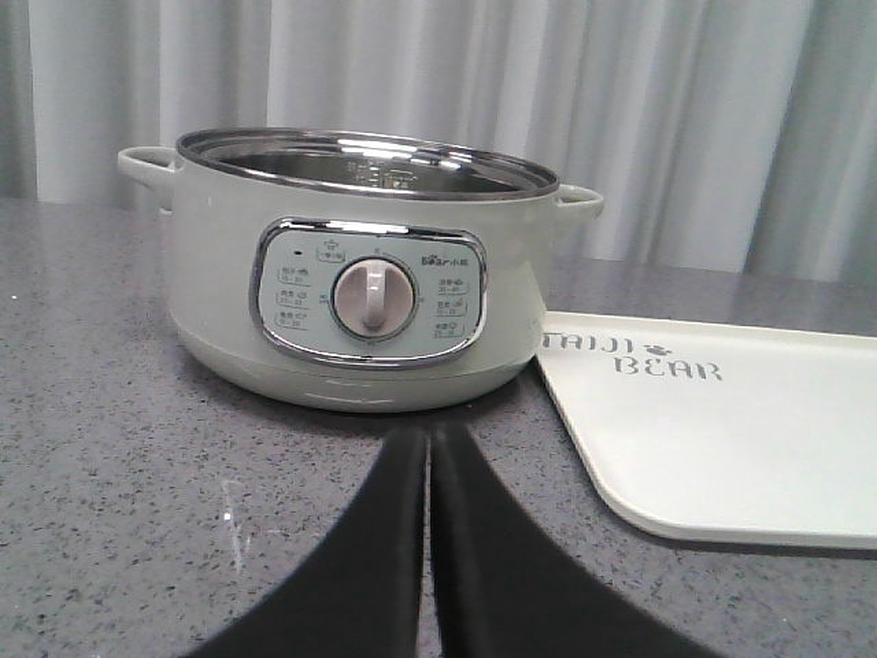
The cream pot: nearer than 9.4 centimeters to the end effector's fingertips? Write 1 for yes and 0 for no.
0
Measured only along the gripper's pointing direction, how far away from the fingertips is the tray?
Estimated 23.8 centimeters.
Work out how far left or right the tray is from the claw.
About 17.4 centimeters to the right.
